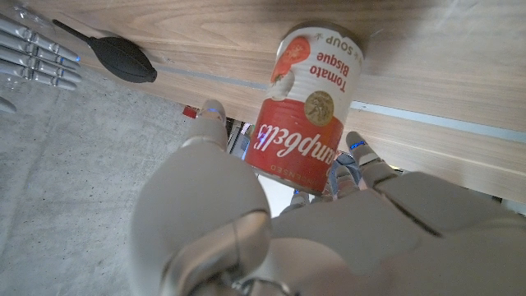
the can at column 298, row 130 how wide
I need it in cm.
5.8 cm.
